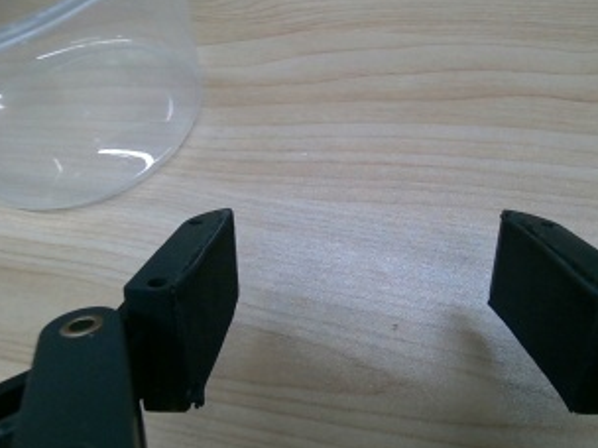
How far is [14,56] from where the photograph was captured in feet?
0.635

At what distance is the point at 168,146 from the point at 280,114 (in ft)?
0.137

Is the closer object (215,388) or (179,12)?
(215,388)

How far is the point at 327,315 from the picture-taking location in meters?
0.119

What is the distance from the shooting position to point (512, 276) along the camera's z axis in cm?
8.3

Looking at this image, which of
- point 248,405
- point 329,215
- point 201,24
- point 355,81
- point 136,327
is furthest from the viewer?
point 201,24

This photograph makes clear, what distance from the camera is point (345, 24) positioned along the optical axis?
18.1 centimetres

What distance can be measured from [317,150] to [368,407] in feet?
0.276

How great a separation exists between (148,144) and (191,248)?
0.094 meters

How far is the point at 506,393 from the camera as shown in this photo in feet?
0.337

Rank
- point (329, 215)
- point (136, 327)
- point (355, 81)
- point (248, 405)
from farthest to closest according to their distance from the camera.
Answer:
point (355, 81)
point (329, 215)
point (248, 405)
point (136, 327)

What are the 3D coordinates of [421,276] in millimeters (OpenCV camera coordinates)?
(36, 15, 121)

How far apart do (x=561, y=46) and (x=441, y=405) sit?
0.147 meters

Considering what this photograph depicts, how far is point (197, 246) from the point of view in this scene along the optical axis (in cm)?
7.8

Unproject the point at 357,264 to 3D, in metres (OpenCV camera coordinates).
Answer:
(0.017, 0.012, 0.125)

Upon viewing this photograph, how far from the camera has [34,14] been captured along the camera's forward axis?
203mm

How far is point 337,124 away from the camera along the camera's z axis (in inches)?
6.04

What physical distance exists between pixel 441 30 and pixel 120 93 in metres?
0.133

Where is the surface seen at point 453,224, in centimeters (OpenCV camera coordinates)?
(4.7, 0.0, 12.8)

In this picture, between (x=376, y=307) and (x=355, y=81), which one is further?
(x=355, y=81)

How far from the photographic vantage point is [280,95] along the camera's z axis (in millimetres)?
164

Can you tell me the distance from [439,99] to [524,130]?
0.104 ft

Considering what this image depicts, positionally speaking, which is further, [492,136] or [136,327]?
[492,136]
